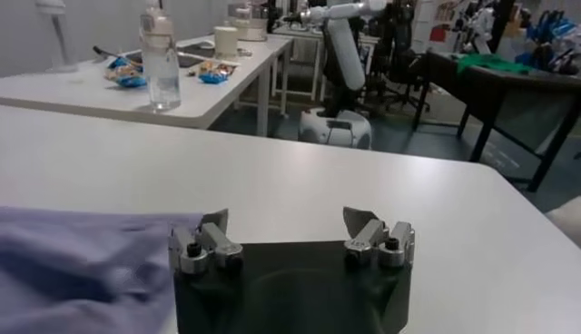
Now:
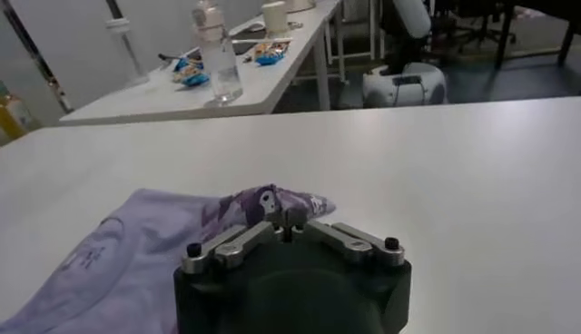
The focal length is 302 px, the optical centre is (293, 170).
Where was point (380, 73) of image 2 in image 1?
[317, 113]
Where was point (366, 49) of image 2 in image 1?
[307, 89]
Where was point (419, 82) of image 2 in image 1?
[350, 128]
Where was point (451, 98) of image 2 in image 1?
[375, 148]
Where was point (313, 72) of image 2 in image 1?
[255, 100]
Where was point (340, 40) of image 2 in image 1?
[286, 76]
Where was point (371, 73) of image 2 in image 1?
[309, 112]
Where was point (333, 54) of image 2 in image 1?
[277, 87]
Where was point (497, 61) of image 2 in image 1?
[415, 123]
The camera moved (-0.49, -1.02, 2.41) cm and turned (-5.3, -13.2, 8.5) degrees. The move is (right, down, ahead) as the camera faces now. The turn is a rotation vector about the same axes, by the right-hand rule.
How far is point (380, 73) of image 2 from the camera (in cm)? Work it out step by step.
Match in image 1: (317, 113)
Lens distortion: small
Without the rotation = (317, 113) rotated by (5.3, 13.2, -8.5) degrees = (379, 72)
Parallax in x = 379 - 380 = -1 px, too small to triangulate
Depth ≈ 219.8 cm
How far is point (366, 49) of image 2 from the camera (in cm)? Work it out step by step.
Match in image 1: (307, 89)
Lens distortion: small
Without the rotation = (307, 89) rotated by (5.3, 13.2, -8.5) degrees = (365, 48)
Parallax in x = 365 - 366 = -1 px, too small to triangulate
Depth ≈ 355.0 cm
